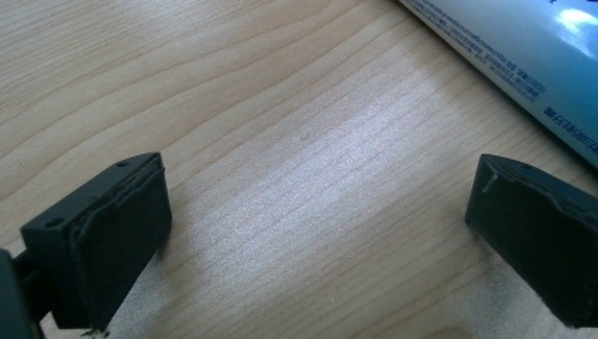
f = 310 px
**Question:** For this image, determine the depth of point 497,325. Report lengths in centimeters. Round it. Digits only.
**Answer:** 9

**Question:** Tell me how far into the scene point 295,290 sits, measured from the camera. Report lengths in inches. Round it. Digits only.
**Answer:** 4

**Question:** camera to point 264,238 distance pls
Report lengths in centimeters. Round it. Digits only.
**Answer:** 10

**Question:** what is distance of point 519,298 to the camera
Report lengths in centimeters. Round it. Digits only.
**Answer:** 9

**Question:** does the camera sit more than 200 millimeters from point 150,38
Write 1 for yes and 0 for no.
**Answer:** 0

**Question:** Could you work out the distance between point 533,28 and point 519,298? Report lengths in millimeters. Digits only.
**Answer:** 84

